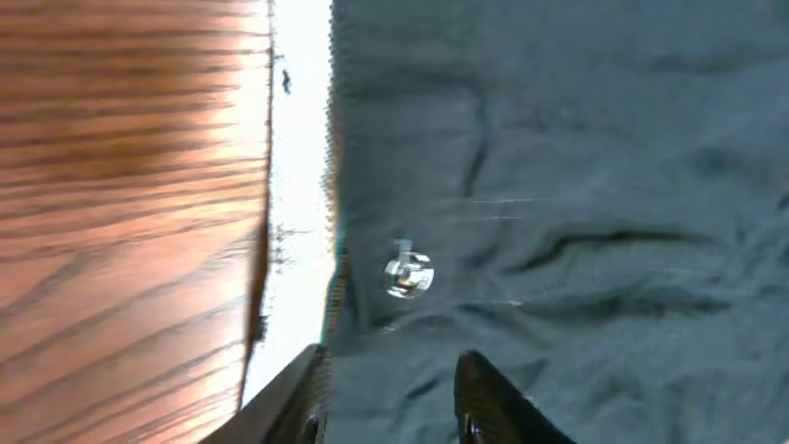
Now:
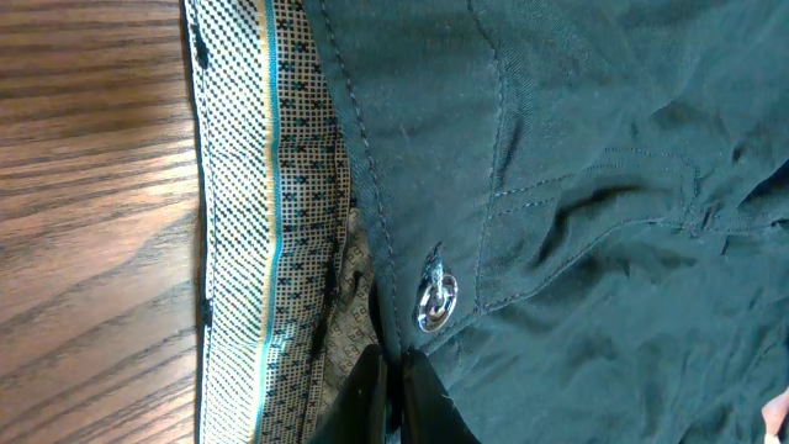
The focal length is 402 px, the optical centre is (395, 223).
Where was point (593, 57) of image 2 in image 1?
[642, 100]
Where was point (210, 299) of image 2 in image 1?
[265, 316]
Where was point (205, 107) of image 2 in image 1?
[280, 132]
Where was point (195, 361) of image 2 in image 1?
[240, 374]
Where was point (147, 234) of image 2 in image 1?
[212, 249]
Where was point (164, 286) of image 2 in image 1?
[220, 300]
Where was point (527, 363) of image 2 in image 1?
[552, 395]
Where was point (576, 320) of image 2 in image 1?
[604, 355]
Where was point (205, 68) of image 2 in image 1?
[284, 95]
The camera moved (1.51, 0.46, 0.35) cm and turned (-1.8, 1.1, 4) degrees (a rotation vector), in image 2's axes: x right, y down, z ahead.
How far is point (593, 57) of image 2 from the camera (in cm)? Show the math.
Match in image 1: (642, 100)
Lens distortion: small
Without the rotation = (642, 100) rotated by (1.8, -1.1, -4) degrees = (625, 71)
Disparity in x = 625 - 593 = 32 px
Pixels from centre = 625 - 395 = 230 px
Depth = (focal length * move right - pixels from centre * move ahead) / disparity = (402 * 1.51 - 230 * 0.35) / 32 = (607.02 - 80.5) / 32 = 526.52 / 32 = 16.5 cm
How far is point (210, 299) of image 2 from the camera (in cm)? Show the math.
Match in image 1: (265, 316)
Lens distortion: small
Without the rotation = (265, 316) rotated by (1.8, -1.1, -4) degrees = (264, 312)
Disparity in x = 264 - 210 = 54 px
Pixels from centre = 264 - 395 = -131 px
Depth = (focal length * move right - pixels from centre * move ahead) / disparity = (402 * 1.51 - (-131) * 0.35) / 54 = (607.02 - (-45.85)) / 54 = 652.87 / 54 = 12.1 cm
